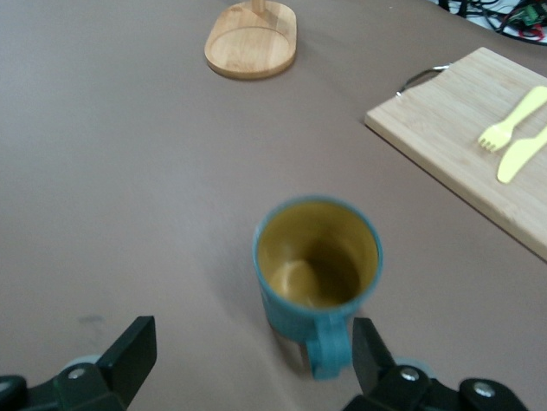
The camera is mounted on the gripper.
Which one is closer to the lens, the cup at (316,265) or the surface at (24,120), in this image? The cup at (316,265)
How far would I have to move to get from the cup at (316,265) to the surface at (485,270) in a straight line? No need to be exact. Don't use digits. Sixteen centimetres
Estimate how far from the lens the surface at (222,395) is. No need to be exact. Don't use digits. Twenty-five centimetres
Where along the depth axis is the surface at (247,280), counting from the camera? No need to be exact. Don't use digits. Thirty centimetres
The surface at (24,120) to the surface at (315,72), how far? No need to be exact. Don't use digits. Forty centimetres
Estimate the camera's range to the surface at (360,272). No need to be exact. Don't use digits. Twenty-six centimetres
